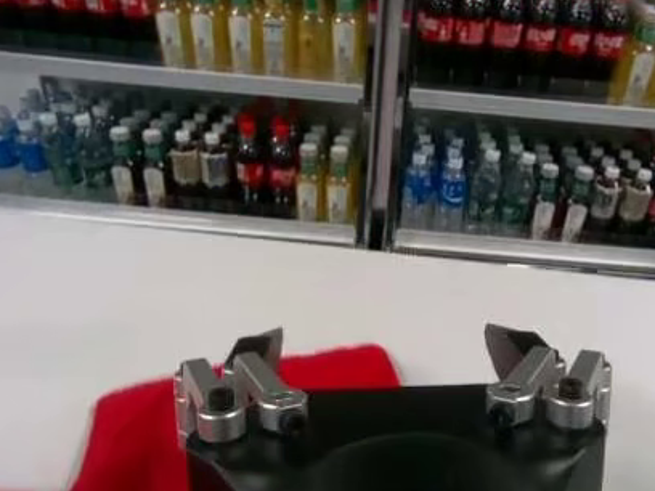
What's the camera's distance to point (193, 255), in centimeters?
39.6
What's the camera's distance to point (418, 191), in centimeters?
120.5
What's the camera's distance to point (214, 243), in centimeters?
40.8
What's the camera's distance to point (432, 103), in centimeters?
108.8
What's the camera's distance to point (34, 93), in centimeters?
142.5
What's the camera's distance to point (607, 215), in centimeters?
115.7
